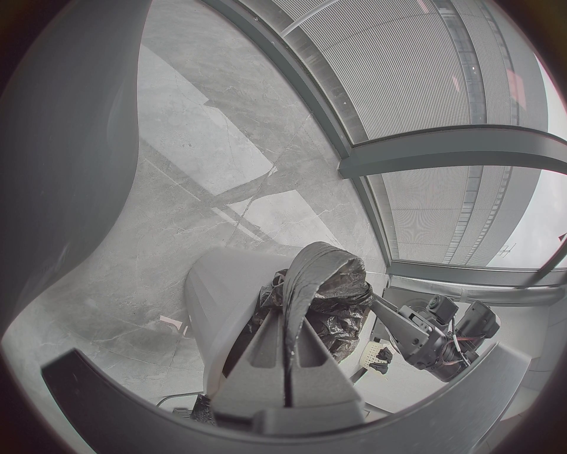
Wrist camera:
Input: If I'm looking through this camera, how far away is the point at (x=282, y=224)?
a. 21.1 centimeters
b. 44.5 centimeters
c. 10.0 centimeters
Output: b. 44.5 centimeters
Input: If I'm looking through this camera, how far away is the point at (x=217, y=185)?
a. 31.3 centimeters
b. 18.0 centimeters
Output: a. 31.3 centimeters
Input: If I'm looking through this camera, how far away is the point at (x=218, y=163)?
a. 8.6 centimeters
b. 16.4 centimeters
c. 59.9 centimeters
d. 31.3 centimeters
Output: d. 31.3 centimeters
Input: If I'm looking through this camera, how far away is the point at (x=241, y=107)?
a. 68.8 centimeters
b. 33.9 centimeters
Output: b. 33.9 centimeters
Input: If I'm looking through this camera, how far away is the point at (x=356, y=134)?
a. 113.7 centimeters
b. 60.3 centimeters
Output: b. 60.3 centimeters
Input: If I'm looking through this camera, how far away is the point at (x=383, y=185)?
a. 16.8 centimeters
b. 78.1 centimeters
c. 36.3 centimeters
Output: b. 78.1 centimeters
